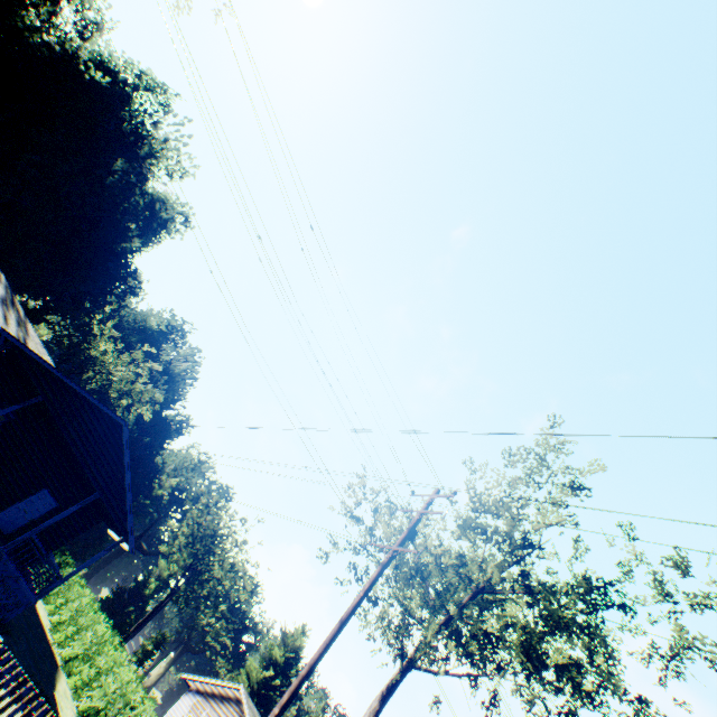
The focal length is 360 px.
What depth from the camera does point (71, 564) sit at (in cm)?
3064

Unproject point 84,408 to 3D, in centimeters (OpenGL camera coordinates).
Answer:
(-1263, -230, -1653)

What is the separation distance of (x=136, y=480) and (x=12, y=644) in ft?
173

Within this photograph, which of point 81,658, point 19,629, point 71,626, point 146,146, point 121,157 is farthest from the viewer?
point 146,146

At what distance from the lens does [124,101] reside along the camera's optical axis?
4466 cm

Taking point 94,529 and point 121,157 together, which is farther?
point 94,529

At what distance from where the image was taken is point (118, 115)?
4444 cm

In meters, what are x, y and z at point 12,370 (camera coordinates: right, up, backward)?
(-17.93, -0.61, -18.59)

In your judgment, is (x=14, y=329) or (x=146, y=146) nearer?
(x=14, y=329)

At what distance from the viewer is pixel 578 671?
1288 cm

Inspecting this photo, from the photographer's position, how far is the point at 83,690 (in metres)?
17.4

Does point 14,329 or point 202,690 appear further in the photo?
point 202,690

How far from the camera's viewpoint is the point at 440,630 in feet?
55.6

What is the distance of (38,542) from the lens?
1495cm

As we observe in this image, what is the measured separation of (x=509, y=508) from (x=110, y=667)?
2115 centimetres

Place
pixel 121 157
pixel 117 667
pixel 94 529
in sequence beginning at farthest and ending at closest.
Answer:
1. pixel 94 529
2. pixel 121 157
3. pixel 117 667

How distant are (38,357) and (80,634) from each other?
1812 cm

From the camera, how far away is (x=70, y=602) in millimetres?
25219

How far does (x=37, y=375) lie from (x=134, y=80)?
51156 mm

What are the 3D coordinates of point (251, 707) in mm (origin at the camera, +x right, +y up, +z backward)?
(-7783, -25385, -26078)

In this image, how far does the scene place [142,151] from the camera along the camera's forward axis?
46312 mm

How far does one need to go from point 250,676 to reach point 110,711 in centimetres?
5808

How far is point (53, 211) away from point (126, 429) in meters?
34.5
